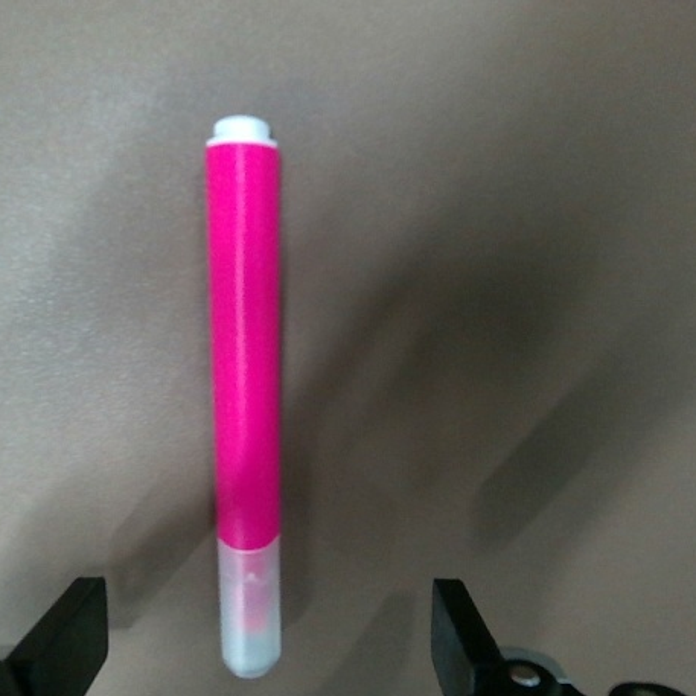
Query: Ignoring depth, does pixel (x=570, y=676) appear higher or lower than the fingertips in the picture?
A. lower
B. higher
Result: A
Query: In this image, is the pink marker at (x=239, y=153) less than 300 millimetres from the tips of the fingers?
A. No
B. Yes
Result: B
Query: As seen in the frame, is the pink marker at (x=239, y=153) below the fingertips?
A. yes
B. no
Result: B
